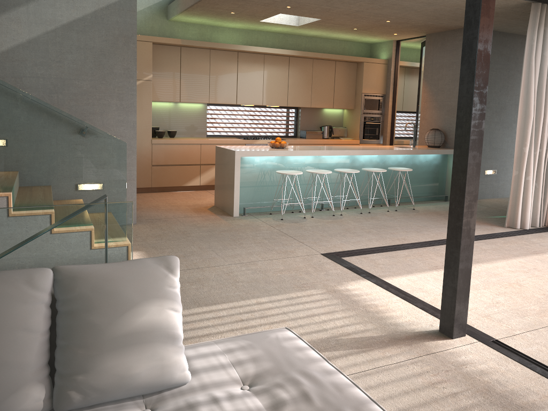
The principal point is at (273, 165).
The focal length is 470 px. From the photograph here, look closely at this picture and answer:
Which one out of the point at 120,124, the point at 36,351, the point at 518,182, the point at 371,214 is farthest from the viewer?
the point at 371,214

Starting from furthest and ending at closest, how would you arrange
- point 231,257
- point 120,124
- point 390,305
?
point 120,124
point 231,257
point 390,305

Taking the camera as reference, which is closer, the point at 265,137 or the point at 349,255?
the point at 349,255

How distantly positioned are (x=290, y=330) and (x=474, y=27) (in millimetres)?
2114

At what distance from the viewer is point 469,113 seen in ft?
9.74

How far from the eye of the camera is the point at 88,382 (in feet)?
5.42

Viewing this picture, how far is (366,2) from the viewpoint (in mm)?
6398

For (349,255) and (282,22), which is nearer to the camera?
(349,255)

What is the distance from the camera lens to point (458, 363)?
283 cm

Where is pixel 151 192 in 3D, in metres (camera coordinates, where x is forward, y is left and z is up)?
(7.95, 2.06, -0.46)

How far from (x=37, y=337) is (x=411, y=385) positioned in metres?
1.93

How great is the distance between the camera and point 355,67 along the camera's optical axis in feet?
31.8

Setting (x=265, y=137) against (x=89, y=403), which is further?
(x=265, y=137)

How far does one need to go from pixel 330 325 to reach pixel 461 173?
135 cm

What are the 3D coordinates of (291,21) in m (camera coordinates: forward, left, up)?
(8.33, -0.32, 2.55)

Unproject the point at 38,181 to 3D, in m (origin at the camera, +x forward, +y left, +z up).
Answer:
(4.12, 2.05, -0.13)

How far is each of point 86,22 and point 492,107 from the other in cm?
671

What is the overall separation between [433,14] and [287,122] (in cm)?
372

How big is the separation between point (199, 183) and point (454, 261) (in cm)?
578

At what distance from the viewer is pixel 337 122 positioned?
1012 centimetres

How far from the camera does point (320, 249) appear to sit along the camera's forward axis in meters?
5.05

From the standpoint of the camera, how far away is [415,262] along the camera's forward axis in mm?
4794

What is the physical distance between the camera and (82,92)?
5.40 m
